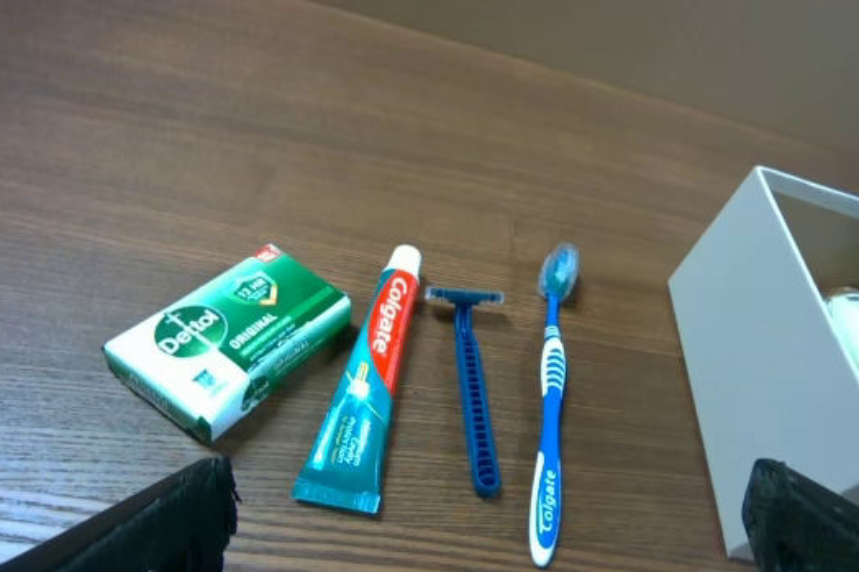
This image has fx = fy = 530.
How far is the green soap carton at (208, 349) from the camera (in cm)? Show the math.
Physical size ≈ 8.6 cm
Edges: (149, 402), (302, 266)
Size in the image = √((302 − 149)² + (402 − 266)²) = 205 px
Depth = focal length × physical size / size in the image = 530 × 8.6 / 205 = 22.2 cm
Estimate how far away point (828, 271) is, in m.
0.331
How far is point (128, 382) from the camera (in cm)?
21.5
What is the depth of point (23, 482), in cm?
19.2
